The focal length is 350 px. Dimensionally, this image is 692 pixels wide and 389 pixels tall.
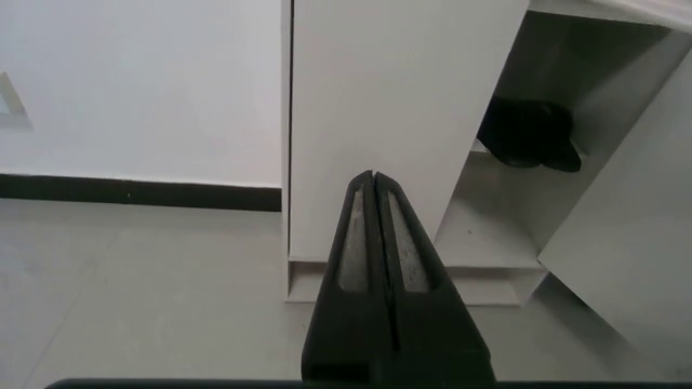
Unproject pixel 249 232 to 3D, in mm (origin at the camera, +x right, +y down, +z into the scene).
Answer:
(-253, 92, 942)

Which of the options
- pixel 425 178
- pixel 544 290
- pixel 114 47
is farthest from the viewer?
pixel 544 290

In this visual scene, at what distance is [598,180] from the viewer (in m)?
0.615

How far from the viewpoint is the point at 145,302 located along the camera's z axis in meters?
0.772

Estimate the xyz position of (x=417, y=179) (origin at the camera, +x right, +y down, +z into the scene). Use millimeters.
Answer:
(121, -31, 578)

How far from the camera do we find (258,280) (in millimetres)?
844

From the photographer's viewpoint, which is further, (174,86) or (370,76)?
(174,86)

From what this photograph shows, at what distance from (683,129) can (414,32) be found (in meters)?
0.421

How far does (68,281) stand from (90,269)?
0.045 m

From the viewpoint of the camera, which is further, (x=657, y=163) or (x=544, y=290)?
(x=544, y=290)

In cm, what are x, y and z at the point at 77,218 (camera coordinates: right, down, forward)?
(-69.4, 5.3, 91.2)

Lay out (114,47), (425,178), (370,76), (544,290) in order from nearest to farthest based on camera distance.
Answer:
(370,76) → (425,178) → (114,47) → (544,290)

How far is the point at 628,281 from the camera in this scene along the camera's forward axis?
23.99 inches

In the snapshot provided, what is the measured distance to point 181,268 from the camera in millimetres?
842

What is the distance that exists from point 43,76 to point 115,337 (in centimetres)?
57.1

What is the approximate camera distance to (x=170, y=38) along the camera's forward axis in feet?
2.320

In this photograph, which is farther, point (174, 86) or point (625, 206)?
point (174, 86)

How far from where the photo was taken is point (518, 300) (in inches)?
33.99

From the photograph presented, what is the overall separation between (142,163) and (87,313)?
366 mm

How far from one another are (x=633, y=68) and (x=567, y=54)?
0.178 m

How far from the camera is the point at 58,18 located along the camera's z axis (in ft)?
2.226

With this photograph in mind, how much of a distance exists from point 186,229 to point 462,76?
77.2 cm

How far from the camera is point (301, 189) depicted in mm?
572
